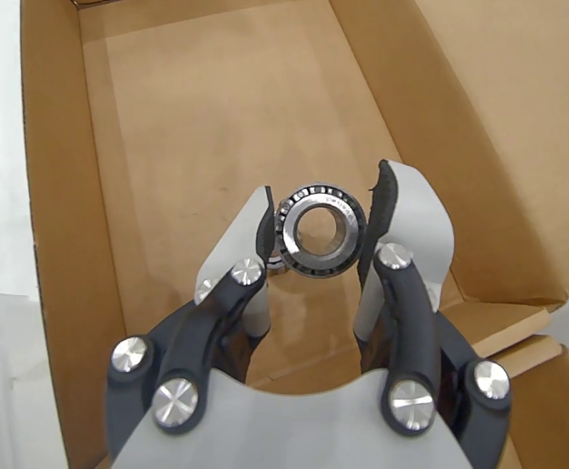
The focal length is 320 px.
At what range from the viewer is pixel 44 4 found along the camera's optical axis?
0.590ft

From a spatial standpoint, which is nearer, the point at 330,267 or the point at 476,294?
the point at 330,267

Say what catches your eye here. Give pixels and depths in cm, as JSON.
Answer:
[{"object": "roller bearing", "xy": [326, 265], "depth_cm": 12.1}]

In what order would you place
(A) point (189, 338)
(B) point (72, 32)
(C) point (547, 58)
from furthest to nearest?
(B) point (72, 32) > (C) point (547, 58) > (A) point (189, 338)

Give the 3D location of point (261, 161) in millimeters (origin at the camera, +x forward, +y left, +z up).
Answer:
(207, 16, 48)

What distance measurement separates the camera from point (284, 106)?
0.702ft

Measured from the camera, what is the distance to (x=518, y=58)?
0.476 ft

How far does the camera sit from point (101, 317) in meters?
0.169

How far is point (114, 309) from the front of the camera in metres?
0.183

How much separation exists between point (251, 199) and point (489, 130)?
12.6 centimetres

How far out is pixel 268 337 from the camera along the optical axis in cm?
19.0

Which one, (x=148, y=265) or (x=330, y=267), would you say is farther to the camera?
(x=148, y=265)

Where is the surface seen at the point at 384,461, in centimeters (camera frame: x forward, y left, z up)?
(5.4, -1.6, -3.7)

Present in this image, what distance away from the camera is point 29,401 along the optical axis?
0.188 meters

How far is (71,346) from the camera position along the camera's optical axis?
5.56 inches

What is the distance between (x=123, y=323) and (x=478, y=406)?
0.181 m

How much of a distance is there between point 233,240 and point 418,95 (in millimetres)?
151

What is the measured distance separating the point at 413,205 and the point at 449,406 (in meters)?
0.052
